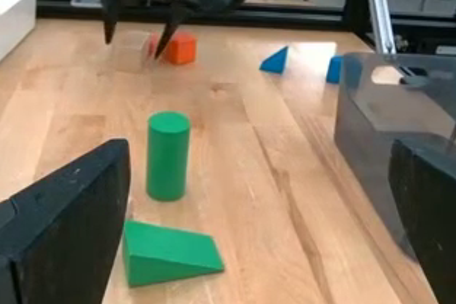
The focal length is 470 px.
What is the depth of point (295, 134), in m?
0.450
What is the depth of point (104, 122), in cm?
43.7
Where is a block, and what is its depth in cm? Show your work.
Pixel: (169, 255)
Opposite edges: (168, 228), (176, 280)
Size in the image = sqrt((176 - 168)**2 + (280 - 228)**2) = 53 px
Real size ~ 3.1 cm
Distance from the camera = focal length * real size / size in the image = 470 * 3.1 / 53 = 27.5 cm
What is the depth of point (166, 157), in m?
0.329
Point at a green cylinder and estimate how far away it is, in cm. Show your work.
Pixel: (169, 124)
Opposite edges: (165, 200), (170, 113)
Size in the image = sqrt((170 - 165)**2 + (200 - 113)**2) = 87 px
Real size ~ 6.4 cm
Distance from the camera = focal length * real size / size in the image = 470 * 6.4 / 87 = 34.6 cm
